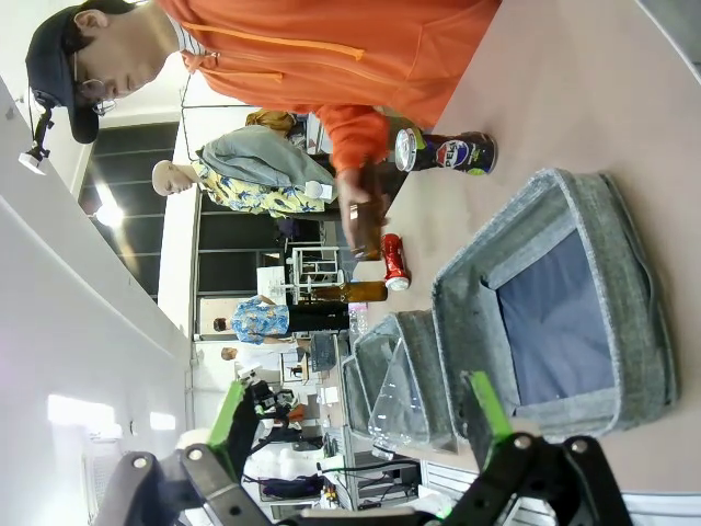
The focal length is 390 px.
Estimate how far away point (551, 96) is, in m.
0.37
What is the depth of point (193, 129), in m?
4.54
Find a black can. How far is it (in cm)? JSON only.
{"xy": [468, 152], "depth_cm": 49.3}
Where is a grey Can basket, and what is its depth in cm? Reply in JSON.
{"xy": [619, 278], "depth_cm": 24.6}
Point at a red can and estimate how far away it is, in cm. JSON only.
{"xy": [398, 279], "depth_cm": 83.3}
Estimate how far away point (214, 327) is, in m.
5.26
